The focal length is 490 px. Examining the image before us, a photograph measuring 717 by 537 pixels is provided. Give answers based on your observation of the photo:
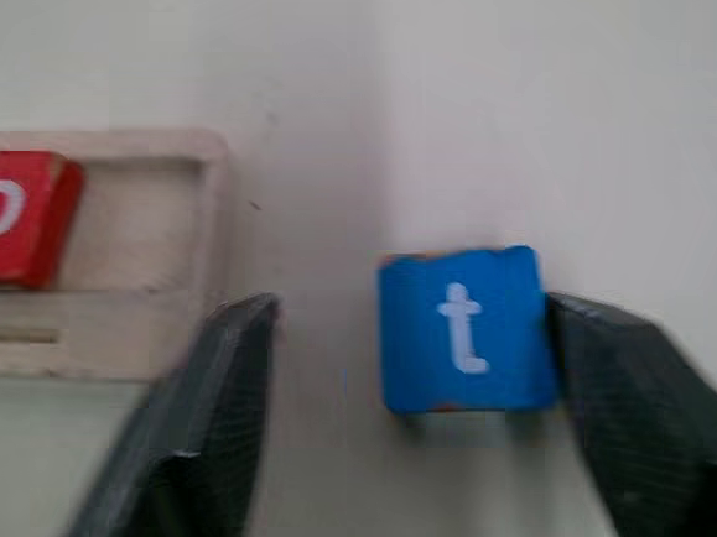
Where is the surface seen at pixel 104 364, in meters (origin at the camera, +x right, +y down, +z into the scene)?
(-0.052, 0.020, 0.098)

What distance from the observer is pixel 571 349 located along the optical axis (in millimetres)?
85

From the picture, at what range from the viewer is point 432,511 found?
9.3 cm

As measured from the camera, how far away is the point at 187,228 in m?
0.111

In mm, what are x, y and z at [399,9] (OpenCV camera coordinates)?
(12, -75, 141)

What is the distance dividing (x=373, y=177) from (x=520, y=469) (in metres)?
0.073

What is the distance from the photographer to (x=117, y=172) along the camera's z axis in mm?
115

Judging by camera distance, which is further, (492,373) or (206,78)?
(206,78)

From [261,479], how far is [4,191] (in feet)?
0.278

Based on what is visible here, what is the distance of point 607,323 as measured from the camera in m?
0.080

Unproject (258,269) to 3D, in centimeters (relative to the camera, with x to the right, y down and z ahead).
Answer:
(-2.3, 0.0, 11.1)

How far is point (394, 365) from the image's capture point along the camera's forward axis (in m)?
0.097

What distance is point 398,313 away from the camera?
0.327ft

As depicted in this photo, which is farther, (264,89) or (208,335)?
(264,89)

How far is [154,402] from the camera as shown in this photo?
66mm

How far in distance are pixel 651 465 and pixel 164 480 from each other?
64 millimetres

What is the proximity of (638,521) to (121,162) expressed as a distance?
0.398ft

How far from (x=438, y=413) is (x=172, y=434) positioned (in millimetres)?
57

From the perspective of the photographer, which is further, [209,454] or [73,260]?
[73,260]

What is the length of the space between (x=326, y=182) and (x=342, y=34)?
0.049 meters

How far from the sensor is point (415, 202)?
11.9cm

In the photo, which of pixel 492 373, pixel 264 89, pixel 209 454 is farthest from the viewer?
pixel 264 89

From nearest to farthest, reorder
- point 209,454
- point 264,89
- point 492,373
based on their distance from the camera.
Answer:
point 209,454
point 492,373
point 264,89
